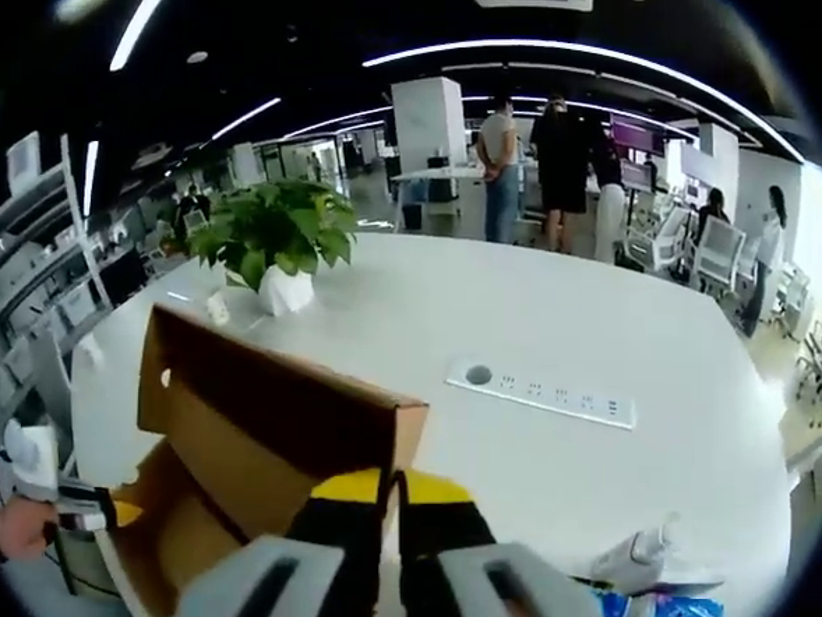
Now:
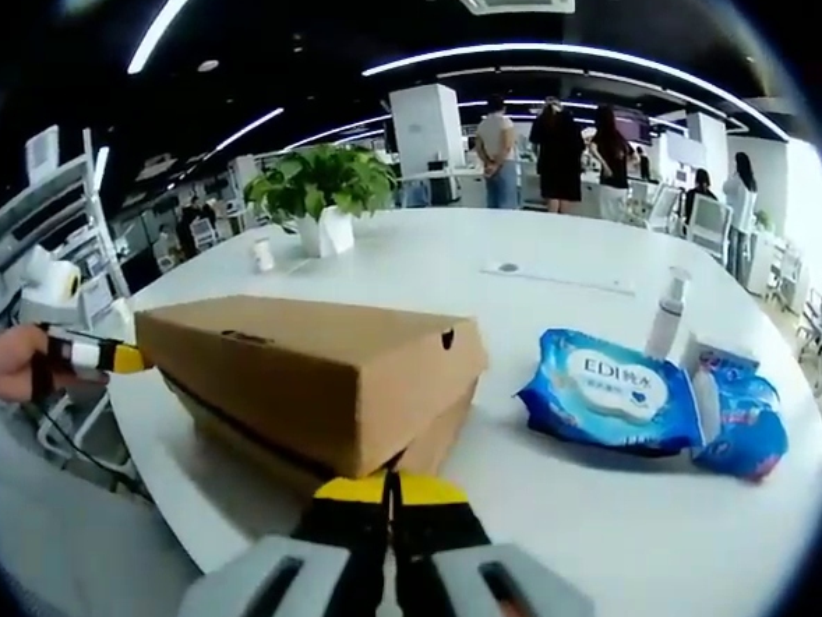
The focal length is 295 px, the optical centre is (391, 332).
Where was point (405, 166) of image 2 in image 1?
[404, 161]
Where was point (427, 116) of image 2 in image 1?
[430, 110]
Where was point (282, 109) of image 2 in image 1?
[279, 99]
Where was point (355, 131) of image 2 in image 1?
[355, 121]
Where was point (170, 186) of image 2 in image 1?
[168, 173]
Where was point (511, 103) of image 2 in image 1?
[518, 100]
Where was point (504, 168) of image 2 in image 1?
[505, 173]
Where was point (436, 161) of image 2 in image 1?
[436, 157]
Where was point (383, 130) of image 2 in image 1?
[383, 121]
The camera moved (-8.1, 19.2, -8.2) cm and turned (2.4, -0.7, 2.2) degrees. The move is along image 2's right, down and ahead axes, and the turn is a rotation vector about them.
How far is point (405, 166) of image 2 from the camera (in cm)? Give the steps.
Same point in image 1: (404, 161)
Lens distortion: too large to triangulate
Depth by eye ≈ 500.6 cm
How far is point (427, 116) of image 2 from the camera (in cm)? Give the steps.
Same point in image 1: (430, 110)
Lens distortion: too large to triangulate
Depth by eye ≈ 428.1 cm
